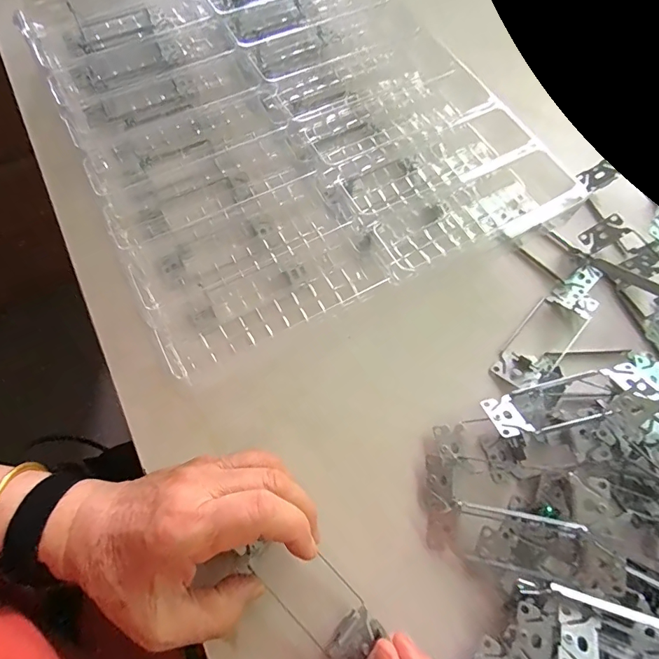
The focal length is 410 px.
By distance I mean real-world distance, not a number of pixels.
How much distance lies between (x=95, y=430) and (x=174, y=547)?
254 mm

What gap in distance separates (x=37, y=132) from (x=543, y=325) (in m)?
0.47

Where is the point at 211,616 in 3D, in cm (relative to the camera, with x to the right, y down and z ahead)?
(-6.6, 15.5, 22.9)

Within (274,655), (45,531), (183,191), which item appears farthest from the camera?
(183,191)

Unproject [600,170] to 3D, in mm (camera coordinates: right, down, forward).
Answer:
(246, -148, 396)

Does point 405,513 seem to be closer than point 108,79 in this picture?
Yes

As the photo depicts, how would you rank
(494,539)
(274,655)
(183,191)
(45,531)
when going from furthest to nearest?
(183,191), (494,539), (274,655), (45,531)

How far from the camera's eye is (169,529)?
0.21 meters

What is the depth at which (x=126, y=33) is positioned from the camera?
373 mm

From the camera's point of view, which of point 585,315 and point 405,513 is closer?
point 405,513

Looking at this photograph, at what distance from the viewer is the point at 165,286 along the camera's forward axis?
301mm

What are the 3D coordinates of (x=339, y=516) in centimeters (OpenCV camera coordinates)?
(0.4, 13.1, 30.1)

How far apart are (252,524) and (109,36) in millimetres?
454

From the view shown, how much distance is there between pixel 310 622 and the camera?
0.27m

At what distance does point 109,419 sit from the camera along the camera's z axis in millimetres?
414

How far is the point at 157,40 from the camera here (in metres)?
0.37

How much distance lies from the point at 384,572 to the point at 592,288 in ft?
0.93

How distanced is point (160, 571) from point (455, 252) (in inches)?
11.38

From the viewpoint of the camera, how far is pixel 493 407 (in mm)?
306

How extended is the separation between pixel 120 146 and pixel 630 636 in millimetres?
484

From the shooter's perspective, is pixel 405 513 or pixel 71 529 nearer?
pixel 71 529

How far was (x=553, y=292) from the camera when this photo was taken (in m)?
0.37

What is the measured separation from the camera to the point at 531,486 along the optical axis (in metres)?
0.31
